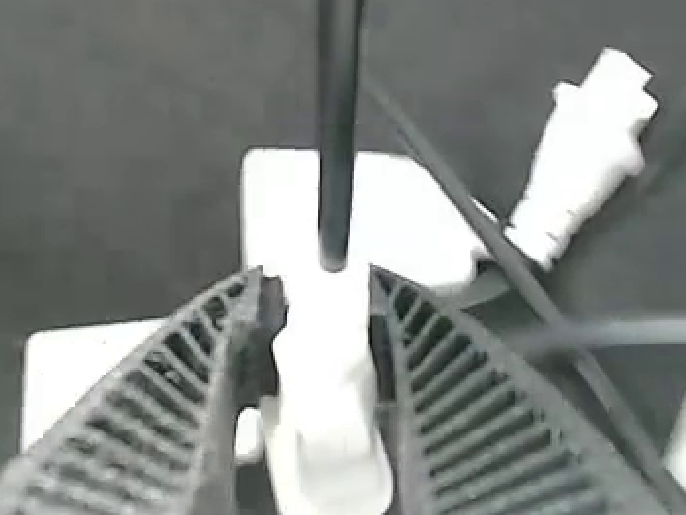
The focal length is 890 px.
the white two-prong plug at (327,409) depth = 11.9 cm.
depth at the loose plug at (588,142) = 20.6 cm.
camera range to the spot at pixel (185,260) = 23.1 cm.
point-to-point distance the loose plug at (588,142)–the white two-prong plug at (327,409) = 11.5 cm.
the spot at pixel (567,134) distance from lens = 20.8 cm.
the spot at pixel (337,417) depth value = 11.9 cm.
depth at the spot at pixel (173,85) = 24.8 cm.
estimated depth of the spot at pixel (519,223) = 20.9 cm.
